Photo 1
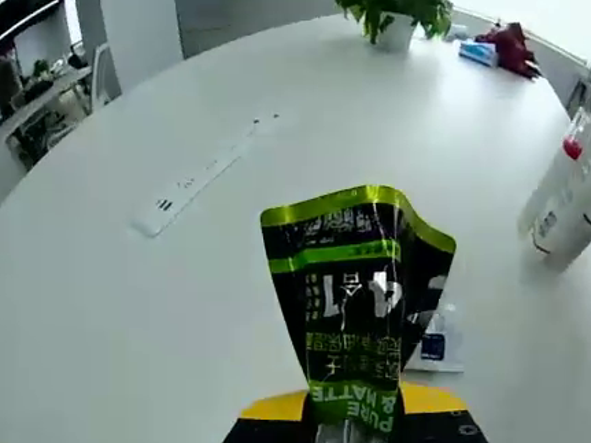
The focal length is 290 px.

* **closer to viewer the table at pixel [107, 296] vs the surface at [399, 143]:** the table at pixel [107, 296]
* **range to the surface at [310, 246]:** 4.2 inches
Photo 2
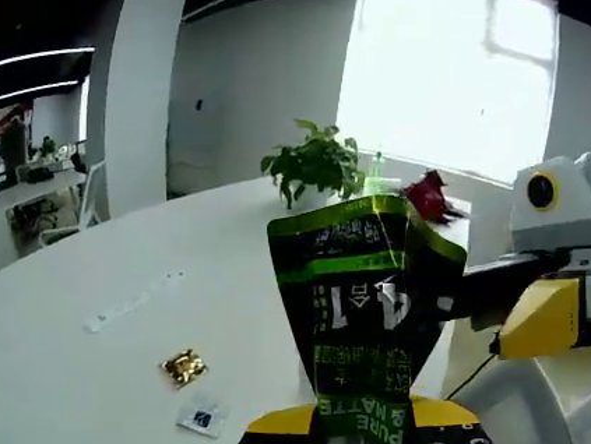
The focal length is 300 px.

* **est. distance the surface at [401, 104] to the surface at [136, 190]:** 103.1 inches
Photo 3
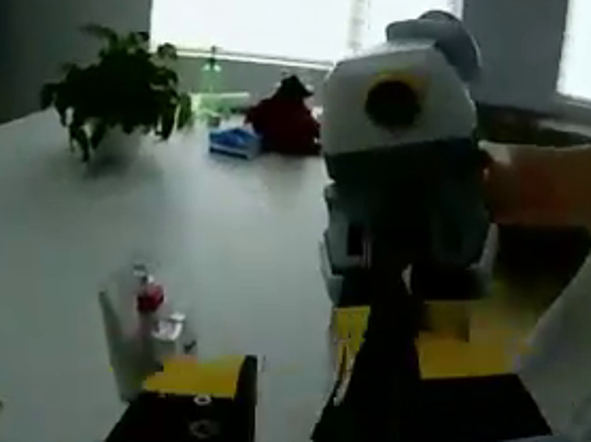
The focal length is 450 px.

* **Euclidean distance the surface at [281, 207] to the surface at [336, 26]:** 67.1 inches
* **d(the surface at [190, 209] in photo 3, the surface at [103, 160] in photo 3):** 14.1 inches
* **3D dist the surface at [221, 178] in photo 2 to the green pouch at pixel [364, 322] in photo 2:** 134.2 inches
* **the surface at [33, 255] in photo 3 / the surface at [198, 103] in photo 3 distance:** 46.9 inches
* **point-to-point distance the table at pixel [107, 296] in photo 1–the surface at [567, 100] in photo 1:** 102.4 inches
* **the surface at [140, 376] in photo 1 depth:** 8.0 inches
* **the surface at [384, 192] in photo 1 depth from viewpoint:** 4.0 inches
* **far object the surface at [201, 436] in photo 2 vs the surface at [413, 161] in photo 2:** the surface at [413, 161] in photo 2
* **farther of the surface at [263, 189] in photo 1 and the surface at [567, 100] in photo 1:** the surface at [567, 100] in photo 1
